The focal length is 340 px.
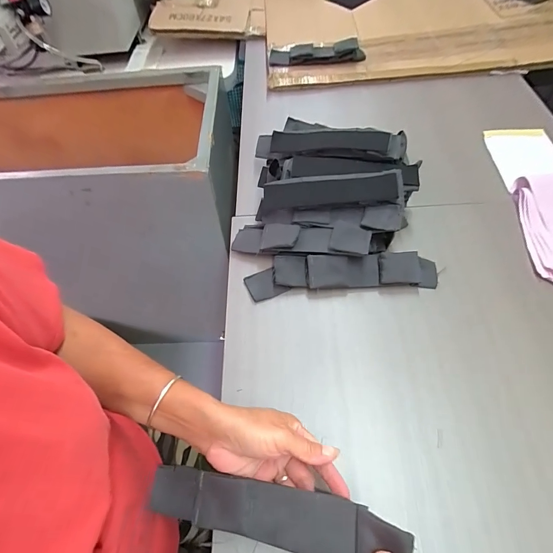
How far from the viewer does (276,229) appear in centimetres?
50.2

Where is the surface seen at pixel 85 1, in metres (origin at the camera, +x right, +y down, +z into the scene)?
(-0.486, -0.690, 0.901)

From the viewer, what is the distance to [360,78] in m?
0.80

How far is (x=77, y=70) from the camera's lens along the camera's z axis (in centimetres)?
97.7

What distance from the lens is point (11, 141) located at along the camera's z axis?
101.4 centimetres

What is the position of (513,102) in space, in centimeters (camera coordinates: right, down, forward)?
(50.6, -36.6, 77.7)

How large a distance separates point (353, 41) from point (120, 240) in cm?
68.7

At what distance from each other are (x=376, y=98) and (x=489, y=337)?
0.62 meters

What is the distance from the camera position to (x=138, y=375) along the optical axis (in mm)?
306

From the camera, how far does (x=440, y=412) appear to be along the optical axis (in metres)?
0.43

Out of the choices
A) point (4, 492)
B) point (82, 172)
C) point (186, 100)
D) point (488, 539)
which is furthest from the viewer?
point (186, 100)

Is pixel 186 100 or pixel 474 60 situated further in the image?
pixel 186 100

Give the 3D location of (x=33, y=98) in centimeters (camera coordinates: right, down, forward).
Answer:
(-68.3, -49.3, 96.9)

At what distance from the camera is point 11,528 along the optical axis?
16.6 centimetres

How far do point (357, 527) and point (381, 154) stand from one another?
0.47 meters

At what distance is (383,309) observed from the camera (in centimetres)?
46.5

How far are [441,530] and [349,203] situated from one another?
1.373ft

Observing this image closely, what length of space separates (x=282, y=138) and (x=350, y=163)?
13.0 centimetres

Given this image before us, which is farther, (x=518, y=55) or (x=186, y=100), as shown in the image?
(x=186, y=100)

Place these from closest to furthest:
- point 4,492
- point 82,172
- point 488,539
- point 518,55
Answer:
point 4,492 → point 488,539 → point 82,172 → point 518,55

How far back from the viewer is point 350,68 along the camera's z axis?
2.629ft

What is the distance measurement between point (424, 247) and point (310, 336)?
0.695ft

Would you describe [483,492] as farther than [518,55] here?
No
